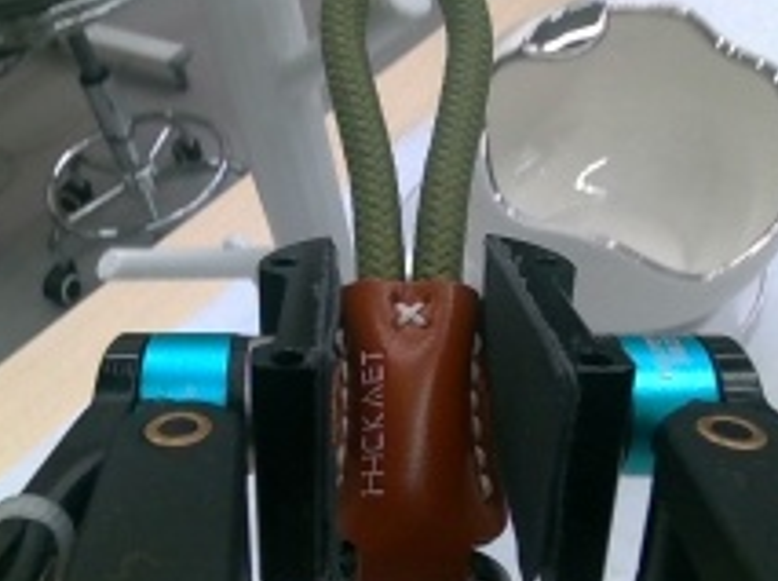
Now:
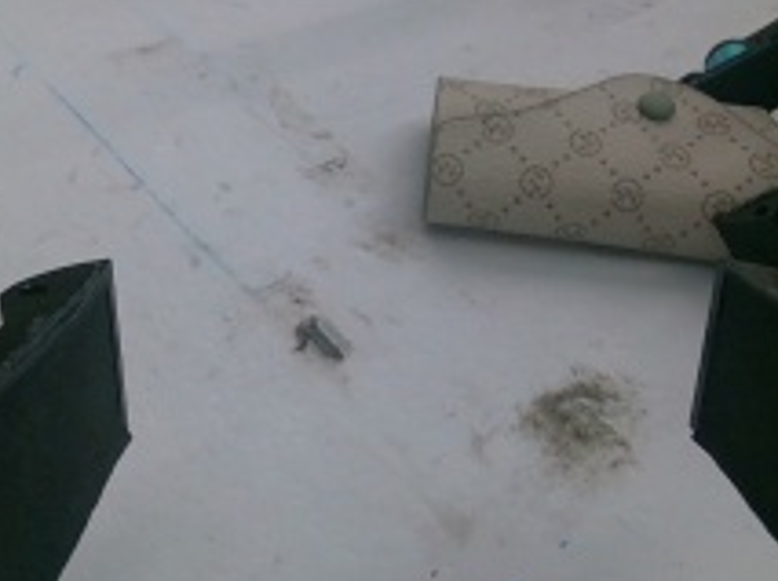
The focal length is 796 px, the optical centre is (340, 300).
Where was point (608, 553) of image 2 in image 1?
out of view
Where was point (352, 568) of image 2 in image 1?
out of view
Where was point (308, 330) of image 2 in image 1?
out of view
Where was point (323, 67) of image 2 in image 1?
out of view
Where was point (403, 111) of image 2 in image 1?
out of view
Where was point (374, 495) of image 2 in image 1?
out of view
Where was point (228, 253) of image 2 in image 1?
out of view
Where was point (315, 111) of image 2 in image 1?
out of view
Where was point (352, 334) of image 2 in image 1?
out of view
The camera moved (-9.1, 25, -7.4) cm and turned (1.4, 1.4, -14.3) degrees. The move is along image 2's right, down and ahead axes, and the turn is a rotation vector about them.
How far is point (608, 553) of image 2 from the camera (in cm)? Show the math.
Match in image 1: out of view, so can't triangulate
Estimated depth ≈ 16.6 cm
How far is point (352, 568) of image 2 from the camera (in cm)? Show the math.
Match in image 1: out of view, so can't triangulate
Estimated depth ≈ 16.1 cm
